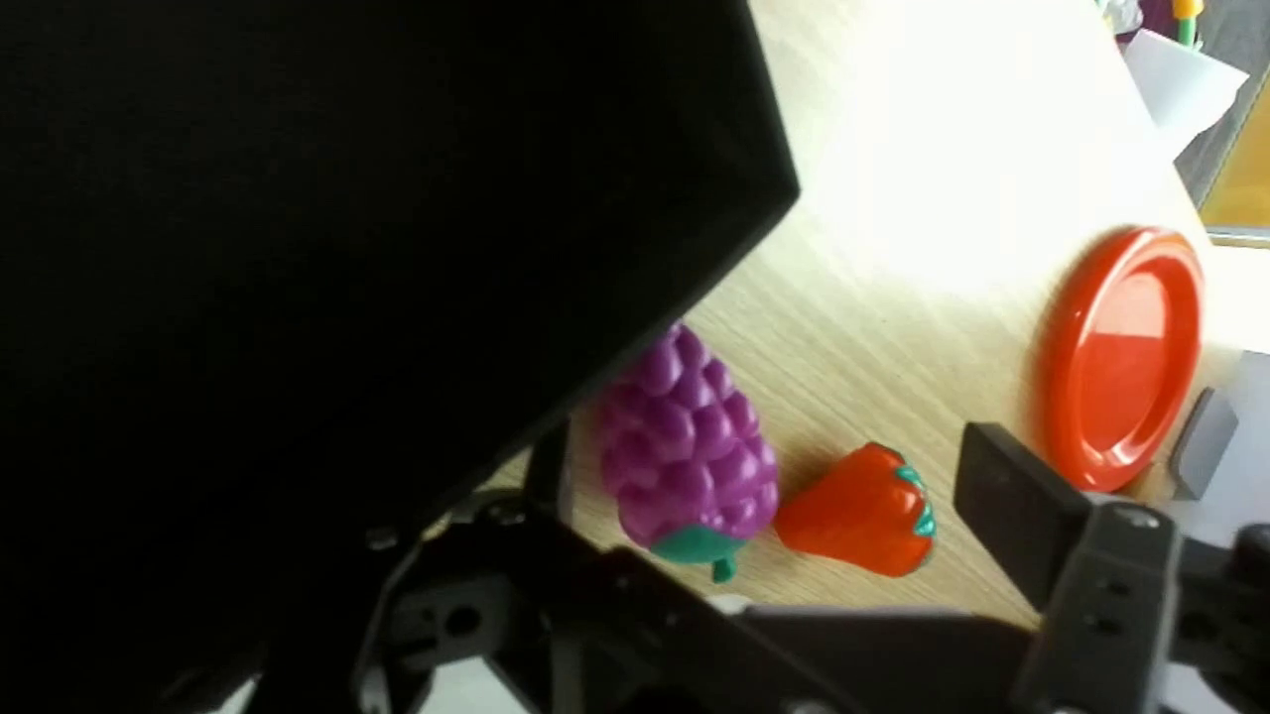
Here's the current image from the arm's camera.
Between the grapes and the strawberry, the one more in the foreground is the grapes.
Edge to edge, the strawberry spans 41 mm.
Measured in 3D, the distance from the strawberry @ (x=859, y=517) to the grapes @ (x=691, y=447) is 85 mm.
